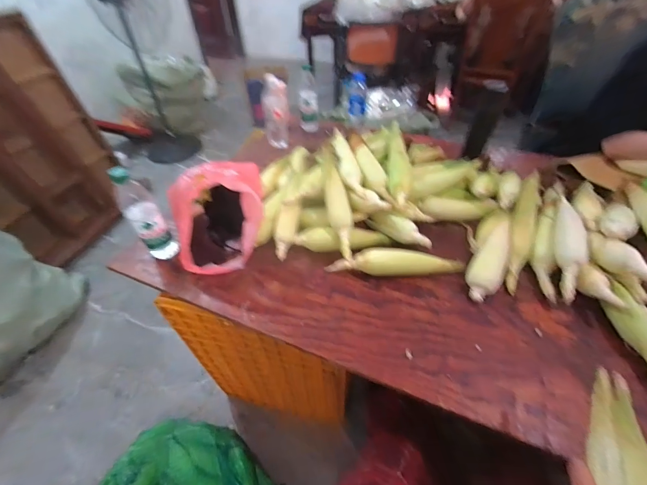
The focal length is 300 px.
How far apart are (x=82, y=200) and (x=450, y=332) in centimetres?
217.2

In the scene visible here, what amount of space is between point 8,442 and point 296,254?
1327mm

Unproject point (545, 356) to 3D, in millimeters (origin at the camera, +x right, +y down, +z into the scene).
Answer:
(406, 208, 554)

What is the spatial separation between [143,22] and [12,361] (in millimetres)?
2095

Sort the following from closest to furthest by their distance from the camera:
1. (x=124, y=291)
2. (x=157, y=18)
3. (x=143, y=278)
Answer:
(x=143, y=278) < (x=124, y=291) < (x=157, y=18)

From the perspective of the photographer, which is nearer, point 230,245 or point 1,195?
point 230,245

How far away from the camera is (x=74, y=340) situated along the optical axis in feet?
4.496

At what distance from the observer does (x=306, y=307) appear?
629mm

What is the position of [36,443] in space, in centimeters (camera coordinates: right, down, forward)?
(-102.7, 71.9, 108.5)

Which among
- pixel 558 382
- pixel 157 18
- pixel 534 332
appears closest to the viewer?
pixel 558 382

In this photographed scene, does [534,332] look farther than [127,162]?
No

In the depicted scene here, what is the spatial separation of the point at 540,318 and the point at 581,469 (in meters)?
0.332

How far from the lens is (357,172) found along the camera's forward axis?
0.728 meters

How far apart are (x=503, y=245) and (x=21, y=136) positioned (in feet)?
7.226

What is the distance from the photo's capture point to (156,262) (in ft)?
2.389

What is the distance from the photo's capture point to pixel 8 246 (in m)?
1.183

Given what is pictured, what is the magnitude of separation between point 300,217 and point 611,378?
59.0cm

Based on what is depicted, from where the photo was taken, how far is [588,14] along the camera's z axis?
1.328m

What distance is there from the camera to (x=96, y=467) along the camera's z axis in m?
1.043

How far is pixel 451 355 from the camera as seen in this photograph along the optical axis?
552mm

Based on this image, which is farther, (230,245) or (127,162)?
(127,162)

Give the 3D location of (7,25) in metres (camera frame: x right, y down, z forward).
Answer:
(-1.522, -1.049, 1.461)

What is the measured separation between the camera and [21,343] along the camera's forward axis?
1.224 m
